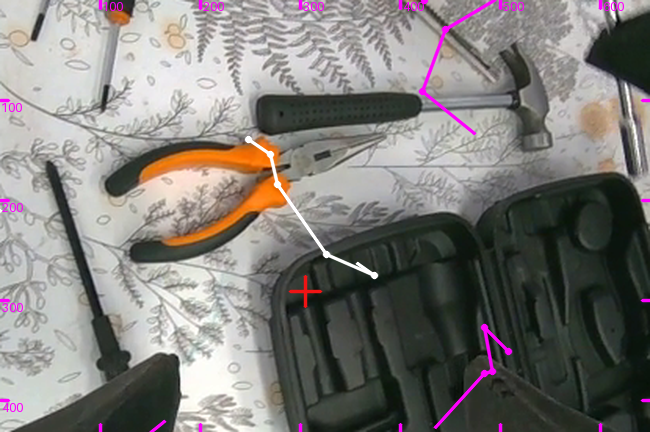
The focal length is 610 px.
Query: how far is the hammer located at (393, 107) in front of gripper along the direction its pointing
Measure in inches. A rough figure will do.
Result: roughly 10 inches
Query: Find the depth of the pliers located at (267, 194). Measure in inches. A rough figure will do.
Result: roughly 13 inches
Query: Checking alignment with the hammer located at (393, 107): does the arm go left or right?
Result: right
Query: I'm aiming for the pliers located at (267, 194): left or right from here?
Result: left
